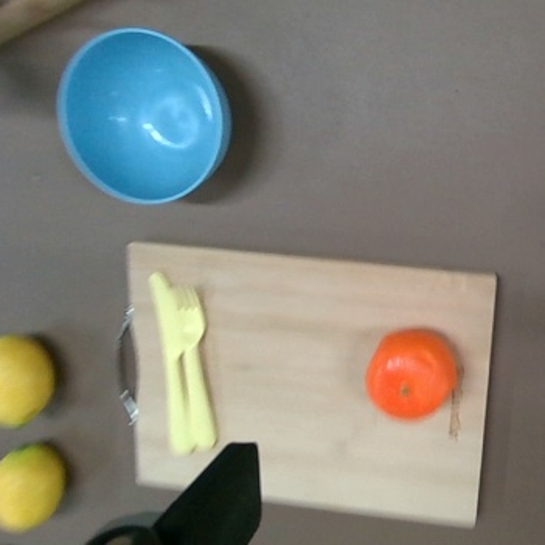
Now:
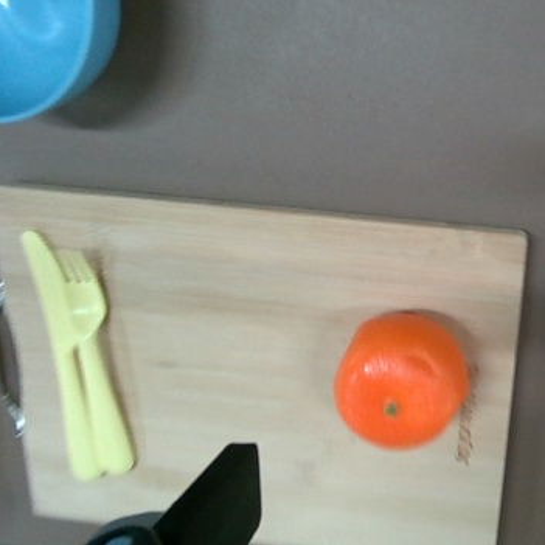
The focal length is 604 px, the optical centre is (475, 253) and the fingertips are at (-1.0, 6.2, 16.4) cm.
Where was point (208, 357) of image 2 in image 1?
[274, 362]
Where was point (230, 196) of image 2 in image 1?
[294, 250]
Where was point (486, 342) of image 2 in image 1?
[469, 350]
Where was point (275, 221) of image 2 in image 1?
[325, 267]
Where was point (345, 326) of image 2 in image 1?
[372, 339]
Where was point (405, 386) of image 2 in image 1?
[415, 374]
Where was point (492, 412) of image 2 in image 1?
[474, 400]
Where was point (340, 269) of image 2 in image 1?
[369, 299]
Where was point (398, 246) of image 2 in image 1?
[409, 283]
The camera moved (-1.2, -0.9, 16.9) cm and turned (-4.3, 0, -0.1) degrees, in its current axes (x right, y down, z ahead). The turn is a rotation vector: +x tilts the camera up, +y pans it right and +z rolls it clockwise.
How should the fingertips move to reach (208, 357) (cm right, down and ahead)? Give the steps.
Match in image 1: (274, 362)
Lens distortion: small
Corrected for the turn = (274, 362) rotated by (4.3, 0, 0.1) degrees = (276, 315)
Parallax in x = 276 - 208 = 68 px
Pixels from centre = 276 - 475 = -199 px
Depth = (focal length * move right - pixels from centre * move ahead) / parallax = (604 * (-1.2) - (-199) * 16.9) / 68 = (-724.8 - (-3363.1)) / 68 = 2638.3 / 68 = 38.8 cm
Right of the camera ≈ -17.3 cm
Down from the camera ≈ 6.8 cm
From the fingertips = (right, down, depth) - fingertips = (-17.3, 6.8, 38.8) - (-1.0, 6.2, 16.4) = (-16.3, 0.6, 22.4) cm
Would closing now pinch that exact spot? no
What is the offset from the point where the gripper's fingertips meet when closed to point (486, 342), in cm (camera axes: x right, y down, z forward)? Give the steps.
Match in image 1: (469, 350)
Lens distortion: small
Corrected for the turn = (469, 350) rotated by (4.3, 0, 0.1) degrees = (469, 304)
Parallax in y = 304 - 342 = -38 px
Pixels from centre = 304 - 253 = 51 px
Depth = (focal length * move down - pixels from centre * move ahead) / parallax = (604 * (-0.9) - 51 * 16.9) / (-38) = (-543.6 - 861.9) / (-38) = -1405.5 / (-38) = 37.0 cm
Right of the camera = (x - centre x) * depth / focal length = (486 - 475) * 37.0 / 604 = 0.7 cm
Down from the camera = (y - centre y) * depth / focal length = (342 - 253) * 37.0 / 604 = 5.5 cm
From the fingertips = (right, down, depth) - fingertips = (0.7, 5.5, 37.0) - (-1.0, 6.2, 16.4) = (1.7, -0.7, 20.6) cm
Would closing now pinch that exact spot? no
